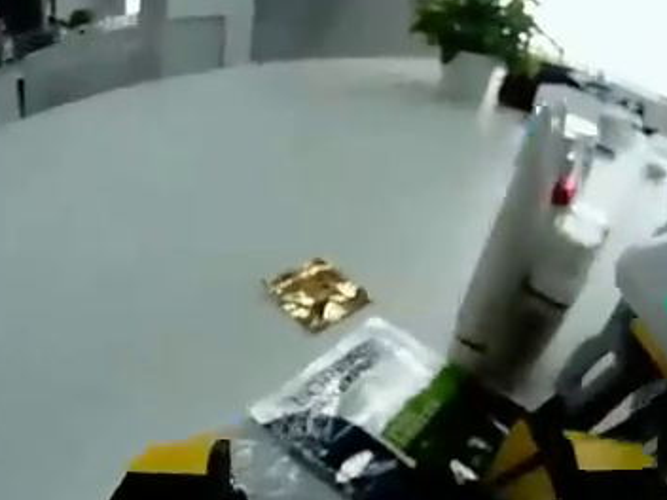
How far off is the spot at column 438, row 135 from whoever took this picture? The spot at column 438, row 135 sits about 26.2 inches away.
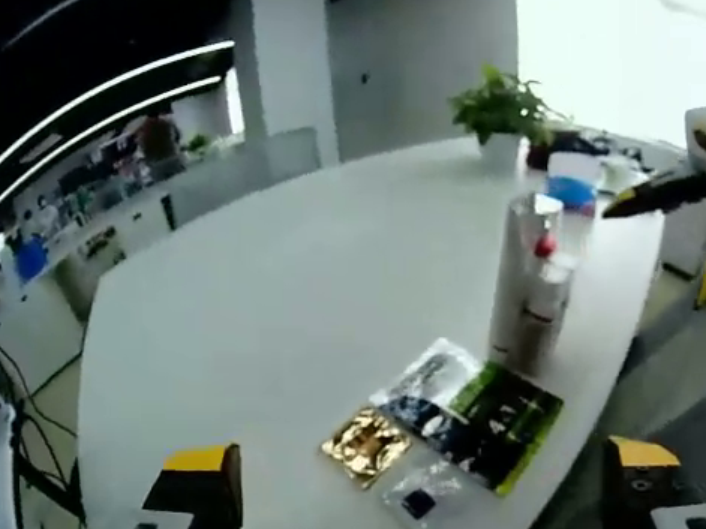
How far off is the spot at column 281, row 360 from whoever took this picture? The spot at column 281, row 360 sits about 14.4 inches away.
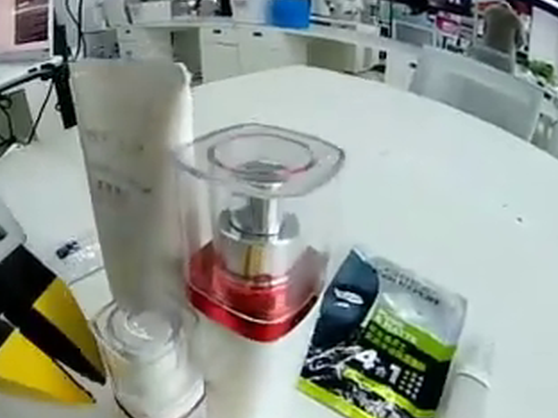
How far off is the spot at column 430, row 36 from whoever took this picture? The spot at column 430, row 36 sits about 124.1 inches away.
